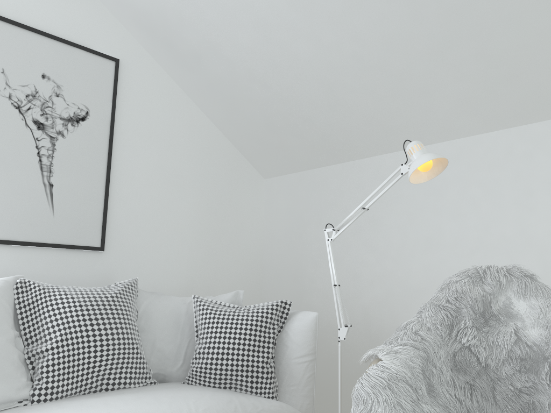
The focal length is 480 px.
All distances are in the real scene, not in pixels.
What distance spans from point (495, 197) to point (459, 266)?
0.37 meters

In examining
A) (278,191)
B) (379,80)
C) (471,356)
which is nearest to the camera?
(471,356)

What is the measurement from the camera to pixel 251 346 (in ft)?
6.54

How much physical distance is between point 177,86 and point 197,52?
14.0 inches

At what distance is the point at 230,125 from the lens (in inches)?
120

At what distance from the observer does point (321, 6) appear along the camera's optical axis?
2.11 m

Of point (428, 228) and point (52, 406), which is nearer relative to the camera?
point (52, 406)

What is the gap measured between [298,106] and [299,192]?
66 centimetres

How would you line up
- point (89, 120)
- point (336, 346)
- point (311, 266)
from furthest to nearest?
point (311, 266), point (336, 346), point (89, 120)

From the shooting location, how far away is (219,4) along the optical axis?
2.33 meters

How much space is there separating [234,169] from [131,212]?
2.68 ft

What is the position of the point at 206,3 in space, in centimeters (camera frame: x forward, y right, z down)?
(235, -34, -100)

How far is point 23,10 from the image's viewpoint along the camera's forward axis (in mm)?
2344

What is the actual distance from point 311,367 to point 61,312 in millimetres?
1026

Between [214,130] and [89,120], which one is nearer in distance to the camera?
[89,120]

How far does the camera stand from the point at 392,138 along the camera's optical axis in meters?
2.57

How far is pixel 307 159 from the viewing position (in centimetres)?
302

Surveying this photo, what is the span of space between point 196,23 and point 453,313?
6.15 feet

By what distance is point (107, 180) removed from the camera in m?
2.54

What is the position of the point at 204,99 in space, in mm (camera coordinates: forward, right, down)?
(2954, -438, -661)

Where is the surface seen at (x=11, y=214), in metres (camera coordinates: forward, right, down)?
(2.20, -1.22, 0.04)

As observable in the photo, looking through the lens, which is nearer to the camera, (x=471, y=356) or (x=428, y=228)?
(x=471, y=356)

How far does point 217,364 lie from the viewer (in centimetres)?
198
